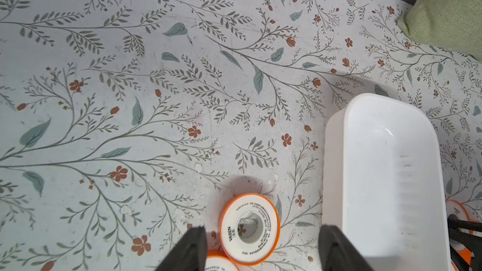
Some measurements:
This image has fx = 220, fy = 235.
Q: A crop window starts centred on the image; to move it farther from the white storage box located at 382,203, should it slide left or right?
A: left
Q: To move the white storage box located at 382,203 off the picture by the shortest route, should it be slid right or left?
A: right
